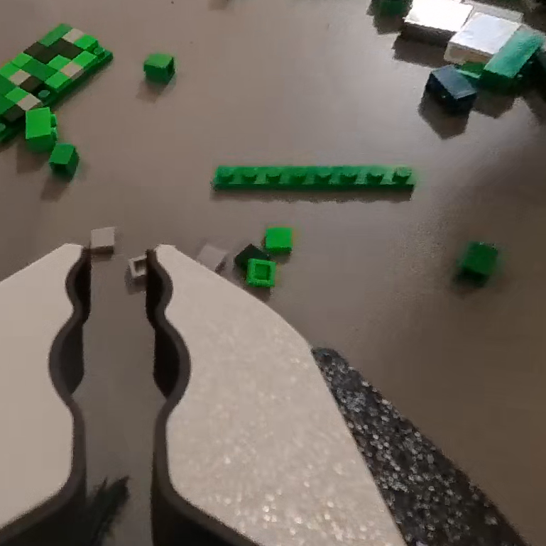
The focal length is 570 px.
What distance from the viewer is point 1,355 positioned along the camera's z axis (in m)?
0.084

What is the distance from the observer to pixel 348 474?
0.078m

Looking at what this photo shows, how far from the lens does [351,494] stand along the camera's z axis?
76 mm

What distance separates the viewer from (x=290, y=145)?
21.7 cm

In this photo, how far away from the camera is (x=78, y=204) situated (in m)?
0.198

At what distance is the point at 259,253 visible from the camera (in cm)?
18.7

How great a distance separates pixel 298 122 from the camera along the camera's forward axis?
22.4 centimetres
